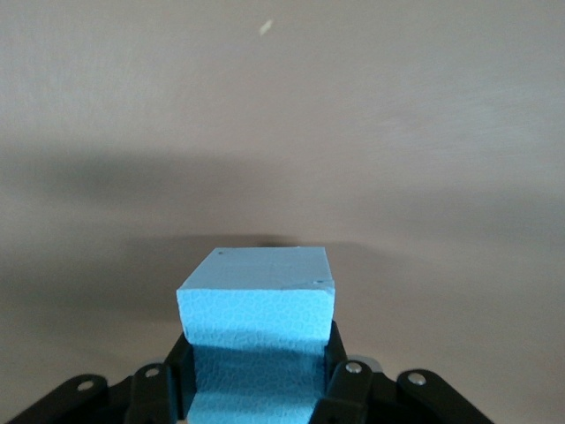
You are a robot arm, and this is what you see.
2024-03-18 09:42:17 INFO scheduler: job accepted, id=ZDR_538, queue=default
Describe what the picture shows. The picture shows a black gripper with a textured blue block between its fingers, in front of a plain, softly shadowed greyish surface.
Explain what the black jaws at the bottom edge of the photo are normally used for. They are normally used to grasp and hold objects so a robot or handheld tool can move them.
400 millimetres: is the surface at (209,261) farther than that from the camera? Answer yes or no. No.
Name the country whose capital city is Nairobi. Kenya
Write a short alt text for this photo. A light blue block held between black gripper fingers against a plain greyish-beige surface.
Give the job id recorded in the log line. ZDR_538
